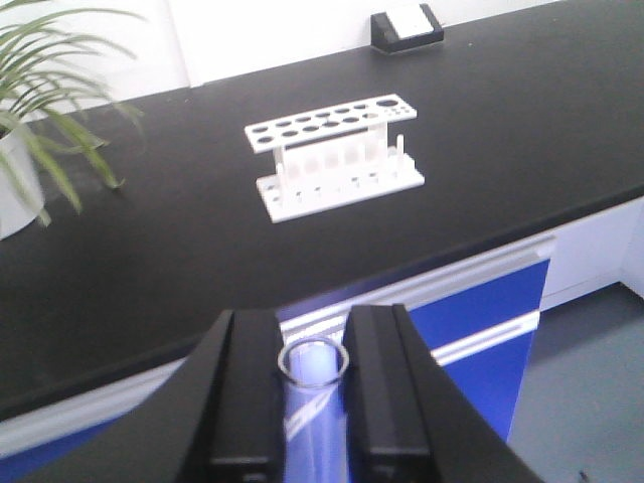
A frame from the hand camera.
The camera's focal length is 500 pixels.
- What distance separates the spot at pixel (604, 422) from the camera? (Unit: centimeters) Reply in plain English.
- That's 118.4 cm.
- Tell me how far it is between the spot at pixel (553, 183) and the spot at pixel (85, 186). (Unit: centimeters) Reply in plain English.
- Estimated: 67.9 cm.
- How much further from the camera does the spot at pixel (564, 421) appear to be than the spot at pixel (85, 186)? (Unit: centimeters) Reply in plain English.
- 42.4 cm, approximately.
